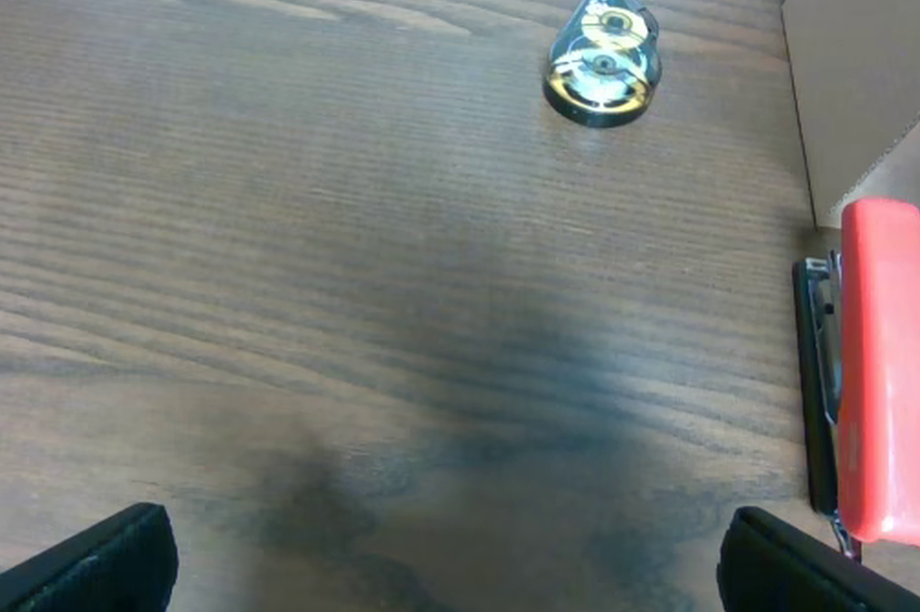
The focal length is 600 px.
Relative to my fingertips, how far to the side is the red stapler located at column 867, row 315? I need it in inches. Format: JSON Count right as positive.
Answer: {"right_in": 4.7}
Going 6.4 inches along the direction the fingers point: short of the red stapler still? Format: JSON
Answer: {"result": false}
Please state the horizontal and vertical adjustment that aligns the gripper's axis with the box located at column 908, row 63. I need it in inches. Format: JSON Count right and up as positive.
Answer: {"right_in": 5.7, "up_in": 2.6}
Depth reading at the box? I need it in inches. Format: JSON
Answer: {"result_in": 7.2}
